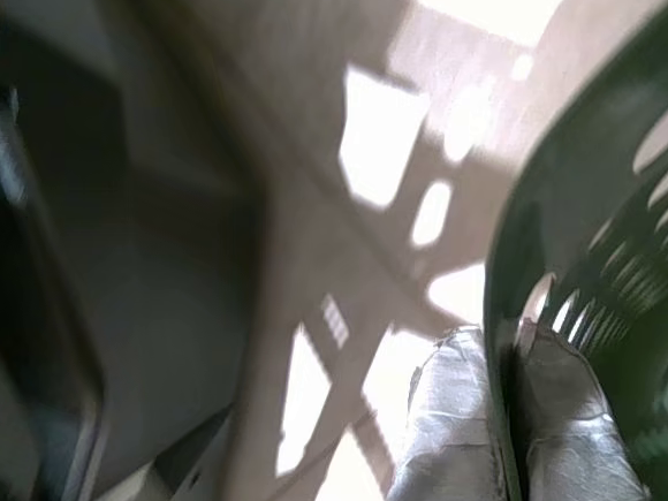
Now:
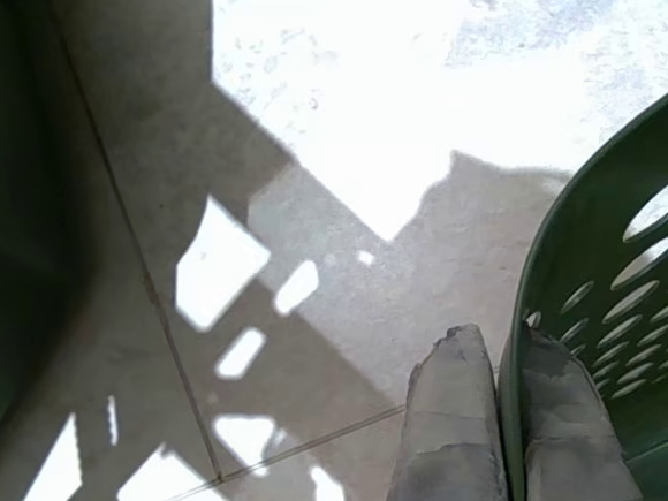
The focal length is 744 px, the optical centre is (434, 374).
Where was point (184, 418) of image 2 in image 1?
[397, 296]
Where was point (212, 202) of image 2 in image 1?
[352, 69]
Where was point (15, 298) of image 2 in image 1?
[216, 229]
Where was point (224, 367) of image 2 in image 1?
[417, 235]
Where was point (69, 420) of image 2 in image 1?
[298, 332]
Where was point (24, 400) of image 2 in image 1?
[252, 329]
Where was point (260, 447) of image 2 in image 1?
[481, 298]
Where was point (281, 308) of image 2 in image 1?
[453, 157]
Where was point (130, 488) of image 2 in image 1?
[374, 378]
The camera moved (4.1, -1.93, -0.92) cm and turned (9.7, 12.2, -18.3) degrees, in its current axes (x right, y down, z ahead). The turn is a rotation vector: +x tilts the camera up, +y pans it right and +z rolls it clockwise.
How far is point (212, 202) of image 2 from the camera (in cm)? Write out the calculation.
Match in image 1: (352, 69)
Lens distortion: small
Corrected for the turn = (352, 69) rotated by (-9.7, -12.2, 18.3) degrees = (277, 164)
Shift in x = 277 − 212 = 65 px
Pixels from centre = 277 − 434 = -157 px
Depth = (focal length × move right − pixels from centre × move ahead) / shift = (744 × 4.1 − (-157) × (-0.92)) / 65 = (3050.4 − 144.44) / 65 = 2905.96 / 65 = 44.7 cm
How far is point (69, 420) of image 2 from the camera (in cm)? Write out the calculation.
Match in image 1: (298, 332)
Lens distortion: small
Corrected for the turn = (298, 332) rotated by (-9.7, -12.2, 18.3) degrees = (129, 388)
Shift in x = 129 − 69 = 60 px
Pixels from centre = 129 − 434 = -305 px
Depth = (focal length × move right − pixels from centre × move ahead) / shift = (744 × 4.1 − (-305) × (-0.92)) / 60 = (3050.4 − 280.6) / 60 = 2769.8 / 60 = 46.2 cm
